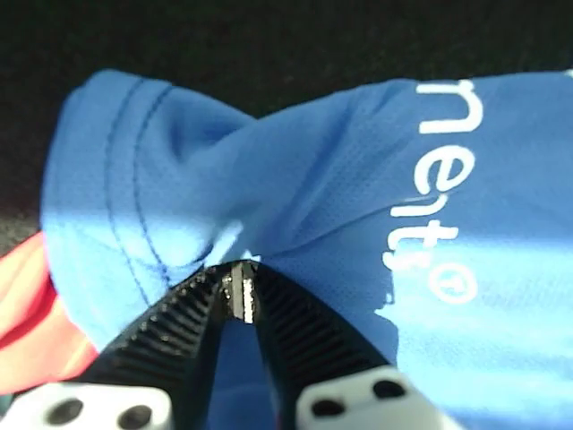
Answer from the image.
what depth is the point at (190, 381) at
Depth: 0.08 m.
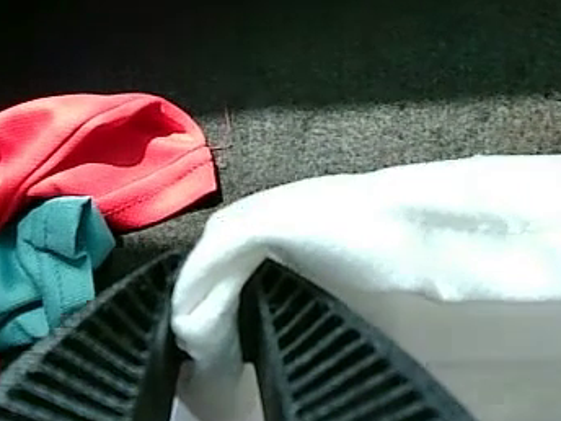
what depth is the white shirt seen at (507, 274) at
Depth: 0.15 m.
